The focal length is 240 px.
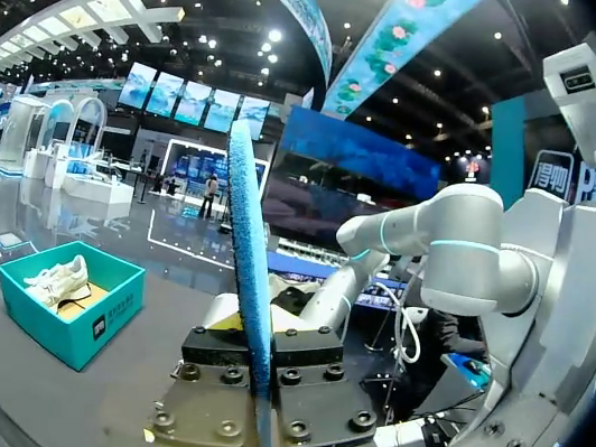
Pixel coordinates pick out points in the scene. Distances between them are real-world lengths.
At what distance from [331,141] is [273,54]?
3.873 m

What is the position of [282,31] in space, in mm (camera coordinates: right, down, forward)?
(-185, -3855, 3632)

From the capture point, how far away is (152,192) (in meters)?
5.794

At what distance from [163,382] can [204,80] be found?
7.297 metres

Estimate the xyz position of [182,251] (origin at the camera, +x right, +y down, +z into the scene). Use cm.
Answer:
(-200.3, 49.7, 376.0)

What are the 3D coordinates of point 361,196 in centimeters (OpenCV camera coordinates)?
(72.9, -30.4, 264.9)

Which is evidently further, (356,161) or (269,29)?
(269,29)

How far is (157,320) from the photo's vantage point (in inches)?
23.09

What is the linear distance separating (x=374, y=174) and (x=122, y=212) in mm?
4915

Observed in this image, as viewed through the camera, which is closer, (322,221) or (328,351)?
(328,351)

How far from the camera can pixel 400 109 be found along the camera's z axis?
534.5 centimetres

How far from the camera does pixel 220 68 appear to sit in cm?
542.7

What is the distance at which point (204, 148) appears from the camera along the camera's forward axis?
6.074 m

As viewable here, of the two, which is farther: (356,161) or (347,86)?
(347,86)

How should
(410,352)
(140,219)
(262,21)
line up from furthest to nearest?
(140,219) > (262,21) > (410,352)

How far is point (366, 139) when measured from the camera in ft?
7.493

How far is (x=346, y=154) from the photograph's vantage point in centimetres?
227.7

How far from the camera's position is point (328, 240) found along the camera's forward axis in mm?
2515

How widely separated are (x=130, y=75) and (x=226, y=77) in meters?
2.972

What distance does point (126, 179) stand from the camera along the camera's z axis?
16.234 ft

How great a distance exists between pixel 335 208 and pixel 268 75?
4864mm

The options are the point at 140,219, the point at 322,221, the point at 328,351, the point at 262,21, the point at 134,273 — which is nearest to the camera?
the point at 328,351

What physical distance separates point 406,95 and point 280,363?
20.567 feet
